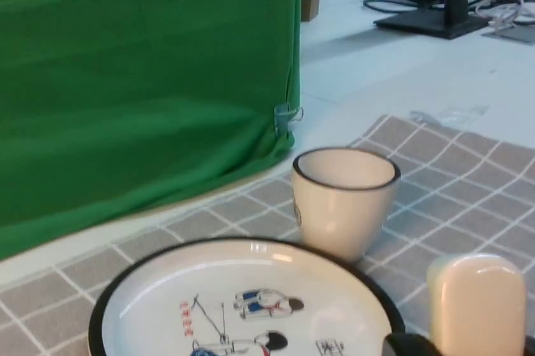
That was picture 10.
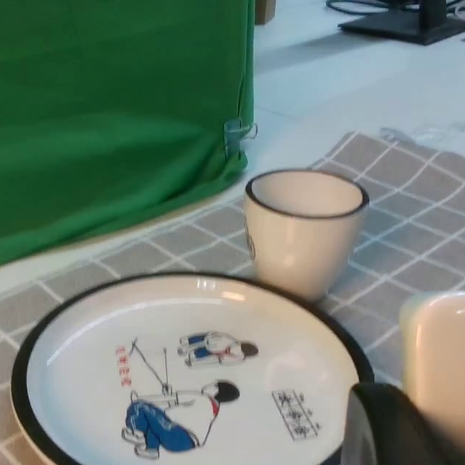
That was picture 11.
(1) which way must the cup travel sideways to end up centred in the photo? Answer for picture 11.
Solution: Left.
